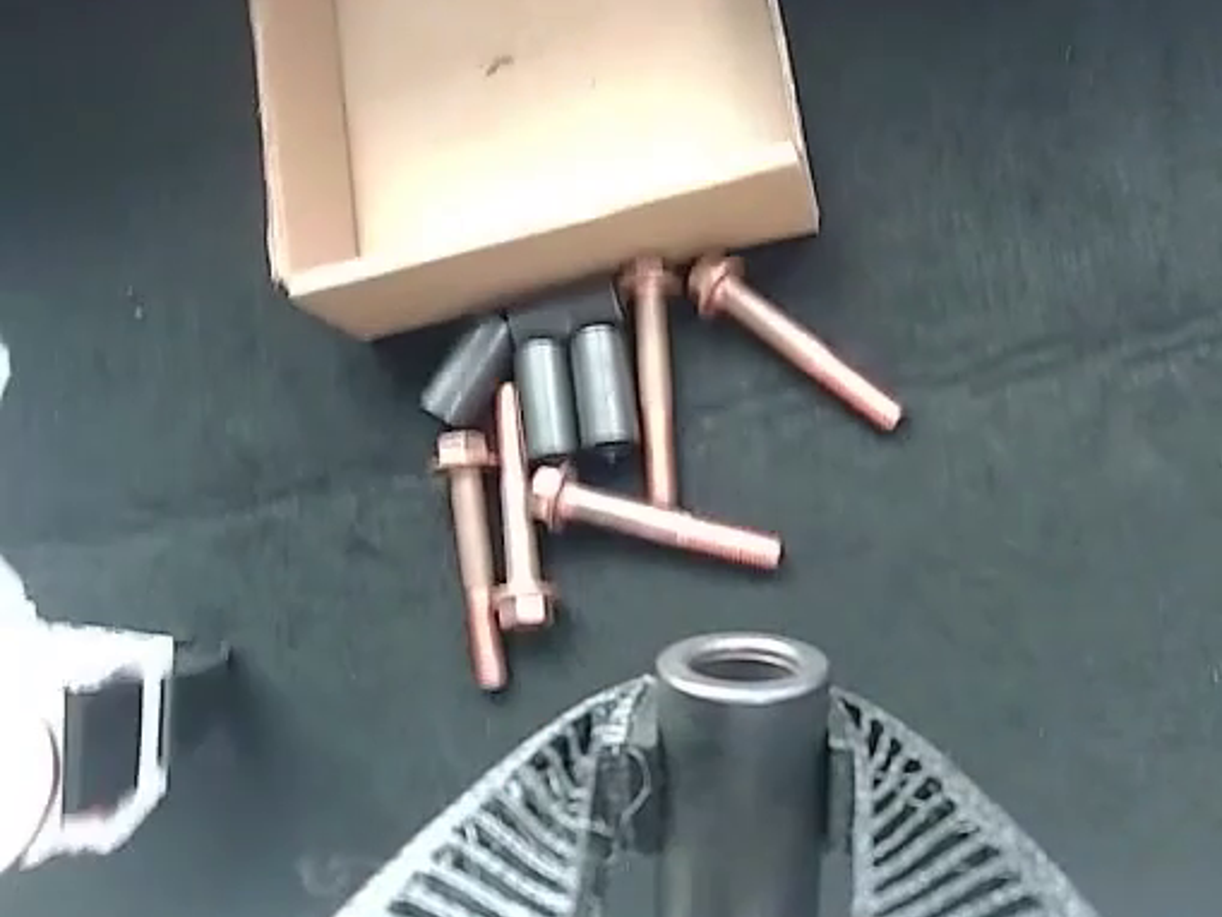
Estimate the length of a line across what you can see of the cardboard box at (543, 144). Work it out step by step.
Real span ≈ 16.2 cm
Edge pixels: (267, 166), (799, 125)
Apparent span = √((799 - 267)² + (166 - 125)²) = 534 px
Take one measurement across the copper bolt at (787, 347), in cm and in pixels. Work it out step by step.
Real span ≈ 7.3 cm
Edge pixels: (697, 265), (875, 426)
Apparent span = √((875 - 697)² + (426 - 265)²) = 240 px
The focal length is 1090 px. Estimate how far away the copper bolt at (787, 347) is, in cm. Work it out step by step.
Depth = focal length · real span / apparent span = 1090 · 7.3 / 240 = 33.2 cm
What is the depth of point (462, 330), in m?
0.36
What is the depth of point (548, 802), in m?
0.11
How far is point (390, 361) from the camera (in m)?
0.37
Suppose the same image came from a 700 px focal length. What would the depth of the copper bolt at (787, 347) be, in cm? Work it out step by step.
Depth = focal length · real span / apparent span = 700 · 7.3 / 240 = 21.3 cm
